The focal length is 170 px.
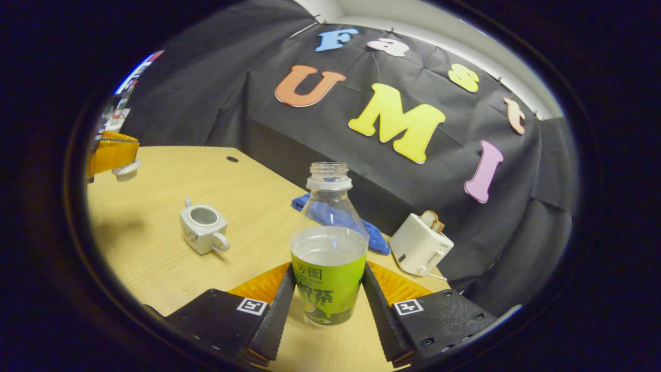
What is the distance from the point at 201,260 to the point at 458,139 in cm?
90.7

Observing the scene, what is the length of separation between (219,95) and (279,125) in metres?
0.520

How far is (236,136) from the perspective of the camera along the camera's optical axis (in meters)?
0.778

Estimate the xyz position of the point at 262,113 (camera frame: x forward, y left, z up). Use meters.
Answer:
(0.732, 0.369, 0.459)

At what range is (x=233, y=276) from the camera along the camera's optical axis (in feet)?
0.588

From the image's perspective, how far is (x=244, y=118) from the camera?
0.759 m

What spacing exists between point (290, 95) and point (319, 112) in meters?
0.211

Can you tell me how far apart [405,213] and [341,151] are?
38.3 cm

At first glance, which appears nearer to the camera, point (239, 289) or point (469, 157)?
point (239, 289)

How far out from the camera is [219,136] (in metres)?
0.806

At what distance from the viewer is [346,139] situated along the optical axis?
25.51 inches

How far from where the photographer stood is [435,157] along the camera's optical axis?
56.4 centimetres

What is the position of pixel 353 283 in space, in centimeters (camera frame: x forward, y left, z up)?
(10.7, -1.6, -8.1)

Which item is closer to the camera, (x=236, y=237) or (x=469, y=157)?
(x=236, y=237)

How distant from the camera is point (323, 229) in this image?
10.4 cm

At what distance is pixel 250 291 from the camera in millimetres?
76

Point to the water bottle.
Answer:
(329, 269)
